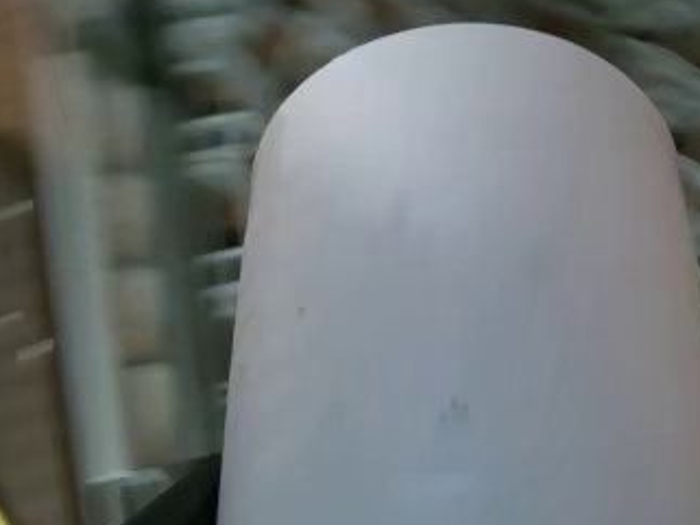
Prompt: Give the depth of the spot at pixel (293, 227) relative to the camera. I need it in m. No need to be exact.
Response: 0.09 m

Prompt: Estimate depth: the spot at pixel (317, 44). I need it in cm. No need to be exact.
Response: 35 cm

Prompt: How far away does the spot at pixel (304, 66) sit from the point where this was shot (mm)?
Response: 352 mm

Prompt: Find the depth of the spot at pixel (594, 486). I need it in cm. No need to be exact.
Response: 7 cm

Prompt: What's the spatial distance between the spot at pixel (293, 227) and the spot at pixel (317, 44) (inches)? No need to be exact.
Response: 11 in

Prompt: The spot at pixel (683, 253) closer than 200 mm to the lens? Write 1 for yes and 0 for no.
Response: 1

